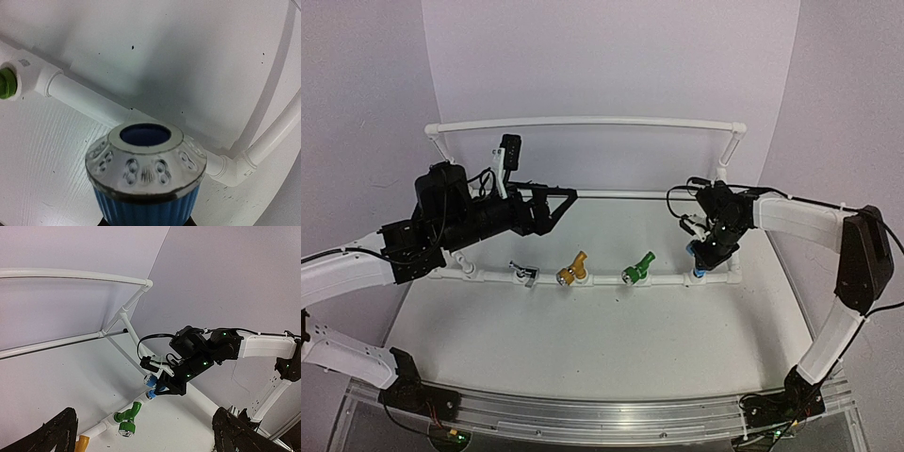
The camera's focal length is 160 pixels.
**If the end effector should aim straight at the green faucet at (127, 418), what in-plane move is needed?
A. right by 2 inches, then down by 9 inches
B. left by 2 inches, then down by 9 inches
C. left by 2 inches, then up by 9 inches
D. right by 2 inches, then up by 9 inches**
B

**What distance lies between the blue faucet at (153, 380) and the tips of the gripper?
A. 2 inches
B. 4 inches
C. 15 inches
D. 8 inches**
C

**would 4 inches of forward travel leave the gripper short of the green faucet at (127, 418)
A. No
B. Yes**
B

